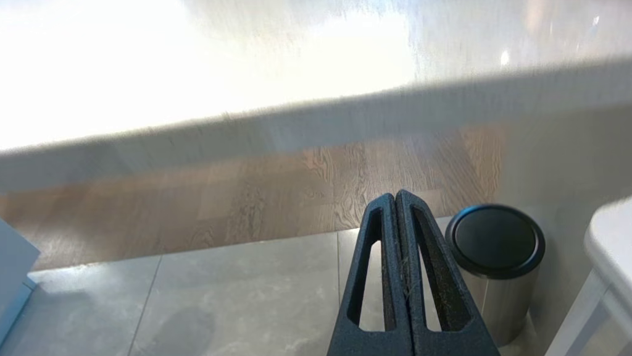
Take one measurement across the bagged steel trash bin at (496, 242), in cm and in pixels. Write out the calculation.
Real span ≈ 26.4 cm
Edges: (478, 205), (528, 308)
Span in pixels = √((528 - 478)² + (308 - 205)²) = 114 px
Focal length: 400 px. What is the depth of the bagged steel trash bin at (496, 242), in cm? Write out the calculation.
Depth = focal length × real span / span in pixels = 400 × 26.4 / 114 = 92.6 cm
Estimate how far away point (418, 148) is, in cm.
155.7
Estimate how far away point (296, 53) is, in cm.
36.3
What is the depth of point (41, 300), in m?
1.260
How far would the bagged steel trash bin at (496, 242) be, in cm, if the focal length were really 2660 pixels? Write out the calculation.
Depth = focal length × real span / span in pixels = 2660 × 26.4 / 114 = 616.0 cm
